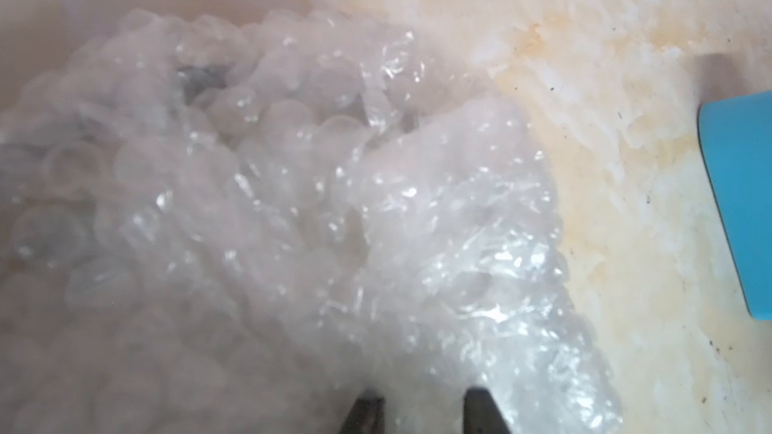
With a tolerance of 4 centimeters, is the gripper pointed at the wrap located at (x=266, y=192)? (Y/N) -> N
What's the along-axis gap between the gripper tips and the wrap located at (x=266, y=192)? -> 1.1 centimeters
